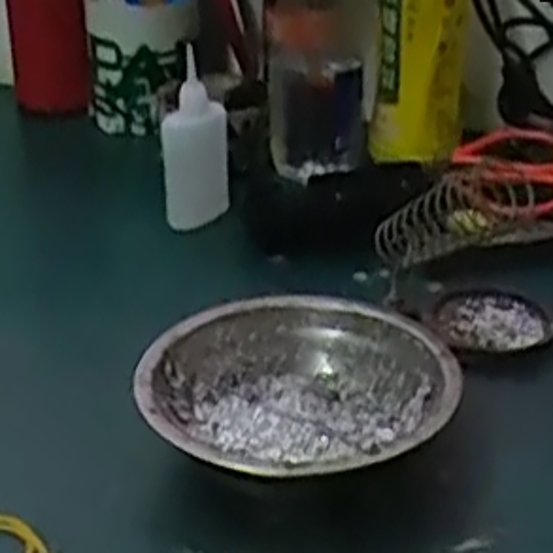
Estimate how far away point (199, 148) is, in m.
0.619
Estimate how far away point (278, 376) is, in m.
0.422
